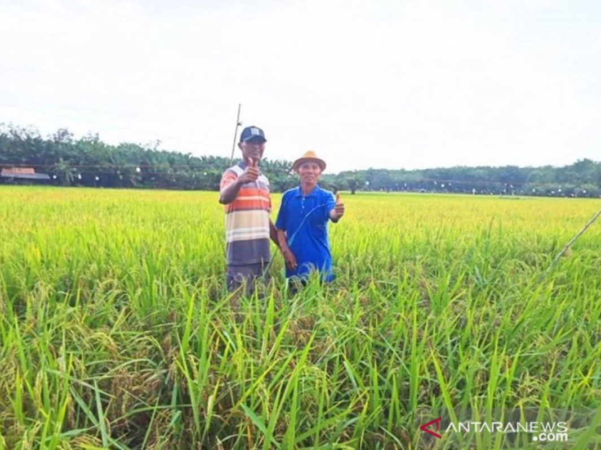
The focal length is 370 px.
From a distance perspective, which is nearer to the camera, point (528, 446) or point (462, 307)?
point (528, 446)

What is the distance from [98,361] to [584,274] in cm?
364

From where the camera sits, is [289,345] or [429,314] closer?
[289,345]

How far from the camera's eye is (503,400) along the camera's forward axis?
51.5 inches

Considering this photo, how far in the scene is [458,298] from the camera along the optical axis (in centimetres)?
247

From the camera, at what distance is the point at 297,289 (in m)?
2.66

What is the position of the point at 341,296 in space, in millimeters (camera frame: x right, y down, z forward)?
(250, 437, 2259)

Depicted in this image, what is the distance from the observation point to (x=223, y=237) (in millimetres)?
4228

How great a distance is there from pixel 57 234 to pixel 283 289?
279 centimetres

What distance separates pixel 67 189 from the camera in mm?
21939

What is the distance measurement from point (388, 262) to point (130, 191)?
857 inches

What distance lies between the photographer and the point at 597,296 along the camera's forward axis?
8.67 ft

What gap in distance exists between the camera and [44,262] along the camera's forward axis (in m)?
2.81

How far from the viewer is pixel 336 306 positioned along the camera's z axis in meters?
2.12

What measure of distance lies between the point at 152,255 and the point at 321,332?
155 centimetres

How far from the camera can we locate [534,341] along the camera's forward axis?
183 cm

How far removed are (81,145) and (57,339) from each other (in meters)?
53.6

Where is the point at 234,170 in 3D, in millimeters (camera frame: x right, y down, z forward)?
(-453, -379, 2566)

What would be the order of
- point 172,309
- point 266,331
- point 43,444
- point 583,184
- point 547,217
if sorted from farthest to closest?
point 583,184
point 547,217
point 172,309
point 266,331
point 43,444

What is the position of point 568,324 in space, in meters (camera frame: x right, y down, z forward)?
(1.49, 0.55, 2.01)

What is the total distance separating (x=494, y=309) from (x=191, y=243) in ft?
8.55

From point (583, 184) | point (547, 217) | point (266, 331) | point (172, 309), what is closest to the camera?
point (266, 331)

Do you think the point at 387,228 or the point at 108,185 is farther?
the point at 108,185
